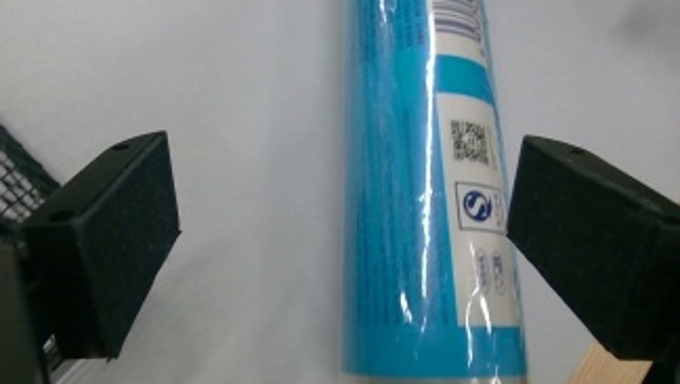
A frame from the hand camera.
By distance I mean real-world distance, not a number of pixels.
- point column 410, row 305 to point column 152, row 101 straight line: 15.0cm
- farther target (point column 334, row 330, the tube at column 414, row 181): point column 334, row 330
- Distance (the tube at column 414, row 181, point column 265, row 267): 7.9cm
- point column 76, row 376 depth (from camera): 17.3cm
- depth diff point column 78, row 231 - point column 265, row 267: -12.6cm
